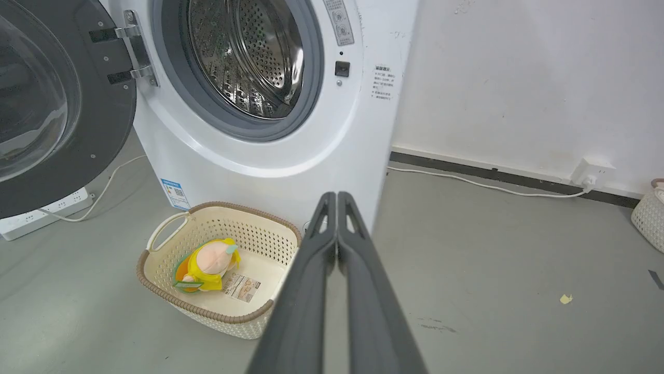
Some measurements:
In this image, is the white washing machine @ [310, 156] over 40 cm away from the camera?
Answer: Yes
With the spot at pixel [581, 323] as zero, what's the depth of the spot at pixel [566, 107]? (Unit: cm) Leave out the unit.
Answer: 20.0
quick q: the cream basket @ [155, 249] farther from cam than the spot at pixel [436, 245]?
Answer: No
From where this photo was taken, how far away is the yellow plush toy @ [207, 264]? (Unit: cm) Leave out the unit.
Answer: 51.0
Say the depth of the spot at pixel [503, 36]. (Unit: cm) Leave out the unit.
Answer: 70.2
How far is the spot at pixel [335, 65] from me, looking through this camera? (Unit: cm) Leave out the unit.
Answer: 39.4
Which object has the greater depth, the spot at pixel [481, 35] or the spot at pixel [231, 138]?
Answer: spot at pixel [481, 35]
